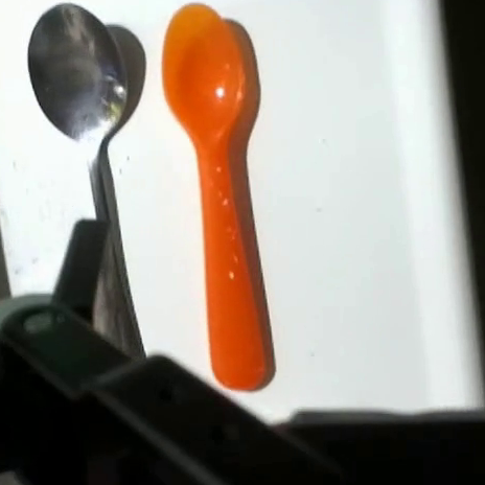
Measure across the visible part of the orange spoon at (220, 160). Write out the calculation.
Real size ~ 16.1 cm
Edges: (194, 4), (260, 386)
Size in pixels = sqrt((260 - 194)**2 + (386 - 4)**2) = 388 px
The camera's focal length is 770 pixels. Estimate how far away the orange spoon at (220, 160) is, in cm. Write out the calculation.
Distance from the camera = focal length * real size / size in pixels = 770 * 16.1 / 388 = 32.0 cm
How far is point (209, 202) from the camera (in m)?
0.31
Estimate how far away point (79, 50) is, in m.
0.30
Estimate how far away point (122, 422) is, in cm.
8.7
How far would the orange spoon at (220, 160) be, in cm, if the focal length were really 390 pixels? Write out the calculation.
Distance from the camera = focal length * real size / size in pixels = 390 * 16.1 / 388 = 16.2 cm
